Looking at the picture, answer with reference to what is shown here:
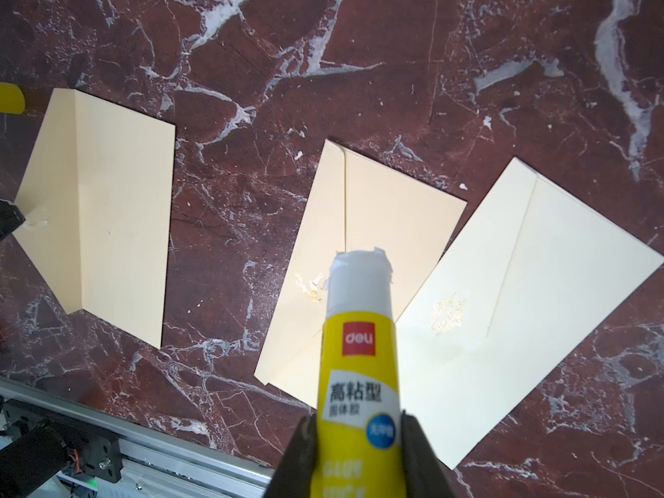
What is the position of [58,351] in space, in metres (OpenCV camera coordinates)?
(-0.340, 0.120, 0.421)

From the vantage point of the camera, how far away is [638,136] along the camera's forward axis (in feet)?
0.564

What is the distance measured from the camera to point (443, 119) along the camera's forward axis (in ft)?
0.677

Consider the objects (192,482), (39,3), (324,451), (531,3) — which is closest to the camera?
(324,451)

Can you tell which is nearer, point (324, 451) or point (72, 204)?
point (324, 451)

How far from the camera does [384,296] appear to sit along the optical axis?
105 millimetres

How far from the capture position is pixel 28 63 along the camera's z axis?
1.046ft

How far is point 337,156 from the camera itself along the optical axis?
0.766ft

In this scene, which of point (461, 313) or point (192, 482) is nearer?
point (461, 313)

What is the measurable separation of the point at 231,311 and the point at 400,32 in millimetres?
257

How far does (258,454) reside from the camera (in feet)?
1.147

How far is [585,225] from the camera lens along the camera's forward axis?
191 mm

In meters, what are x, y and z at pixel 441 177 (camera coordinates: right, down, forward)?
(0.077, -0.047, 0.216)

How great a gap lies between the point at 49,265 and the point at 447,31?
15.86 inches

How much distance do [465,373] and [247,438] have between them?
9.65 inches

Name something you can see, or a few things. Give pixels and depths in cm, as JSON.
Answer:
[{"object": "glue stick", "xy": [359, 345], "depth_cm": 9.3}]

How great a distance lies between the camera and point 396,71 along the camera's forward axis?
20.9 cm

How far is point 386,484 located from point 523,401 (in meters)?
0.227
